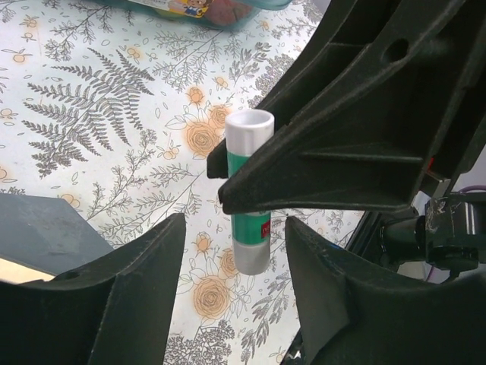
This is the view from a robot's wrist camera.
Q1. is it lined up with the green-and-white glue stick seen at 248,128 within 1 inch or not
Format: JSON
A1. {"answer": false}

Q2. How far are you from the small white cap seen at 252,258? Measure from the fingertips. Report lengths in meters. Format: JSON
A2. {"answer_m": 0.020}

